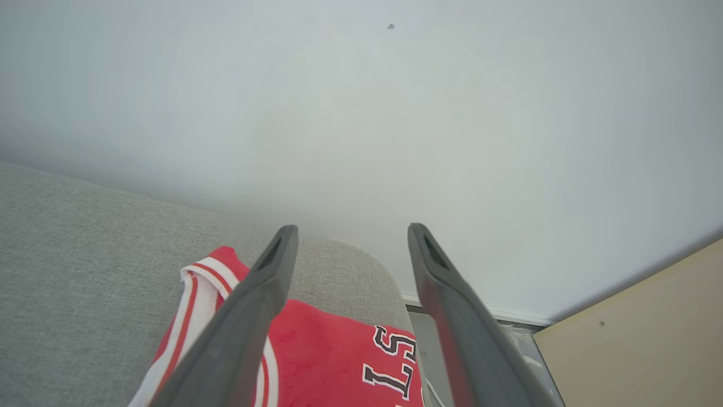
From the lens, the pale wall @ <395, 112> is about 33.7 centimetres away.
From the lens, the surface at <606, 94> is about 36.1 centimetres away.
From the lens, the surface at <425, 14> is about 27.6 centimetres away.
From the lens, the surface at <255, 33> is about 27.2 centimetres away.
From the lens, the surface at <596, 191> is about 47.9 centimetres away.
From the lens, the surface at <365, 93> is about 31.9 centimetres away.
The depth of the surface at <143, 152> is 33.9 centimetres.
